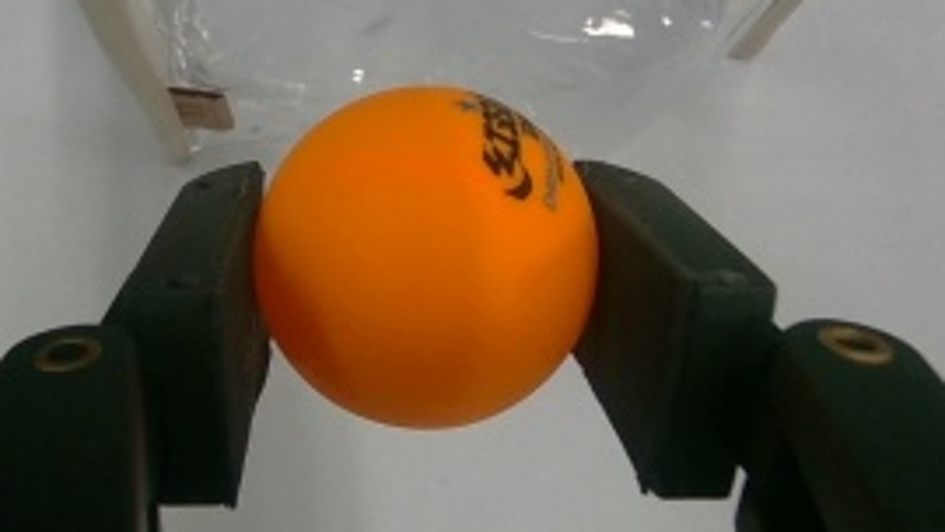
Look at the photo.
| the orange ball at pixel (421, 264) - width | 4 cm |
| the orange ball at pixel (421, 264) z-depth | 8 cm |
